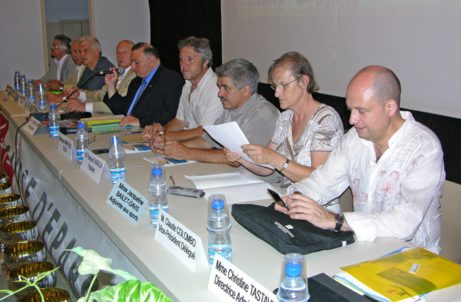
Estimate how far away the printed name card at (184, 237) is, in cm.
127.0
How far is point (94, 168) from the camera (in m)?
2.066
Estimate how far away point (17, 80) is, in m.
5.230
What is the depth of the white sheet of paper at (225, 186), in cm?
190.1
